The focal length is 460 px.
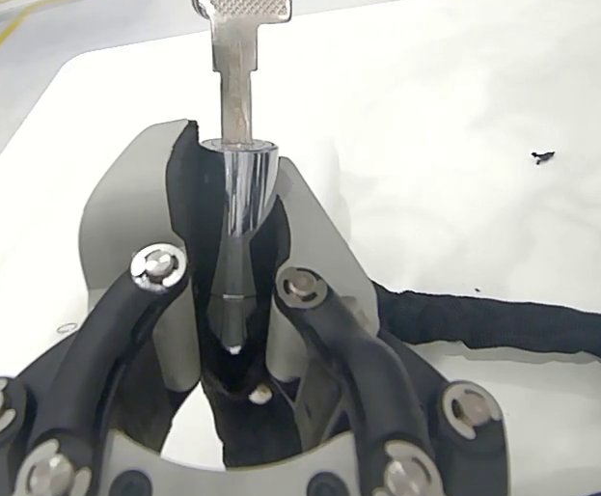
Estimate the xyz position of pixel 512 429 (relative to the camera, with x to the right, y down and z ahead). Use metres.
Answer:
(0.086, 0.073, 0.212)

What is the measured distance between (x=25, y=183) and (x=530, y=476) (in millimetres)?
383

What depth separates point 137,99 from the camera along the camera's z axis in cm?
42.2

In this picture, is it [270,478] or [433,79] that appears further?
[433,79]

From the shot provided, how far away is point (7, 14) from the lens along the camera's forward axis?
2572 mm

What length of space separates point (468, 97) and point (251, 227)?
0.314 m

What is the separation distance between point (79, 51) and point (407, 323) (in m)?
2.275

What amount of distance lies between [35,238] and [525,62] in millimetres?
392

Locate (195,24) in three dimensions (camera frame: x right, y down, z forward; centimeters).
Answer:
(-46.1, -99.3, 190.6)

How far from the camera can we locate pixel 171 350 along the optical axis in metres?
0.091

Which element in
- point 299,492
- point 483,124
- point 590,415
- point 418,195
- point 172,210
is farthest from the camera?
point 483,124

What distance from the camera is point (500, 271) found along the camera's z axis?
262mm

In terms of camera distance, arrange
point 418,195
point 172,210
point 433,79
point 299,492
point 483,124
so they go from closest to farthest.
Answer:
point 299,492 → point 172,210 → point 418,195 → point 483,124 → point 433,79

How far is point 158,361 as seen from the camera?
89mm

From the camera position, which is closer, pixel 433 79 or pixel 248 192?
pixel 248 192

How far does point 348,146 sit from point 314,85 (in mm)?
92

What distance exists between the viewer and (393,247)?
0.918ft

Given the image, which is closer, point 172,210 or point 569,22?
point 172,210

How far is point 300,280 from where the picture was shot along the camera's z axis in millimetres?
93

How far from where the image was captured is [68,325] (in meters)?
0.228

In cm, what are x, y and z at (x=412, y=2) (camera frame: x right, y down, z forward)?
(12.0, -25.6, 46.7)

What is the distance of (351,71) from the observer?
40.2 cm

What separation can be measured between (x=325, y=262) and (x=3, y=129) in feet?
6.530
